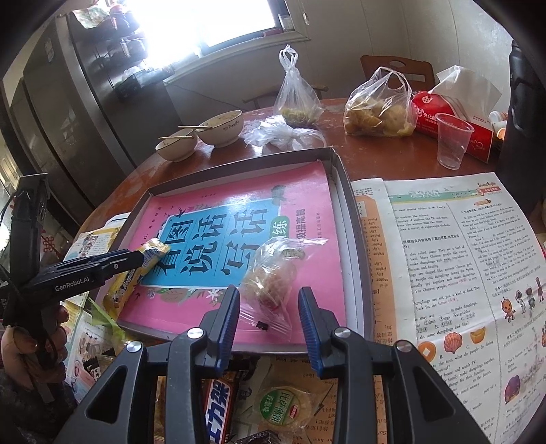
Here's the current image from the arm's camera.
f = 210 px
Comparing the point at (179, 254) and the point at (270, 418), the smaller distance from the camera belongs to the point at (270, 418).
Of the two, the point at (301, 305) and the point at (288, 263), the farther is the point at (288, 263).
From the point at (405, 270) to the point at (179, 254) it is 23.5 cm.
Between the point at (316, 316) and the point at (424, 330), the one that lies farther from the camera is the point at (424, 330).
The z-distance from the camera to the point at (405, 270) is 15.5 cm.
